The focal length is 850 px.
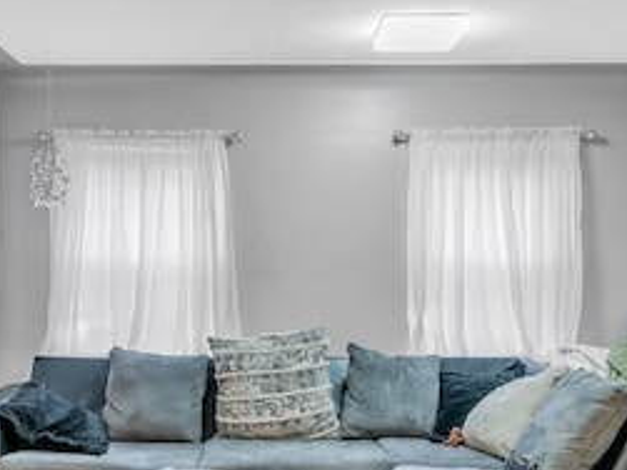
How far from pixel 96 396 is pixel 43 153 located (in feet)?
4.32

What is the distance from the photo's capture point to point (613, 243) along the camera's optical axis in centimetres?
497

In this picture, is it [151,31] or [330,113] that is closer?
[151,31]

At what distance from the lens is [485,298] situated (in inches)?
190

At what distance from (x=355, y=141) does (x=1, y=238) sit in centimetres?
212

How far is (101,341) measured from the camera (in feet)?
15.3

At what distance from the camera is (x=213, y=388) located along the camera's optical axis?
4.39 meters

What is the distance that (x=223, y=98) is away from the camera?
16.0ft

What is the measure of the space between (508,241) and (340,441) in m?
1.52

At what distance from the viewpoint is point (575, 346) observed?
4748 mm

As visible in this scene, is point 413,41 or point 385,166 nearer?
point 413,41

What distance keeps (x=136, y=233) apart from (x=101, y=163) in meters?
0.44

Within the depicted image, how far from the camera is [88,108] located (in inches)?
189

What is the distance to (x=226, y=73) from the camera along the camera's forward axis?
15.9ft

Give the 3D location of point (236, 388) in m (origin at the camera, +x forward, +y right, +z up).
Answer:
(4.26, -0.40, -0.79)

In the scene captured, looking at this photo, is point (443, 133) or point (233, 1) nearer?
point (233, 1)

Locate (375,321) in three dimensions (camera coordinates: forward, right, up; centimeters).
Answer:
(487, 35, -50)

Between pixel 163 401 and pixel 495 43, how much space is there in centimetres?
244

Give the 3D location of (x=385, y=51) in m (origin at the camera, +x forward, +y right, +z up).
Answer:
(4.30, 0.35, 0.90)

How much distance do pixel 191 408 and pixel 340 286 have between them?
118cm

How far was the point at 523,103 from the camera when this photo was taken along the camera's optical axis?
4990 millimetres
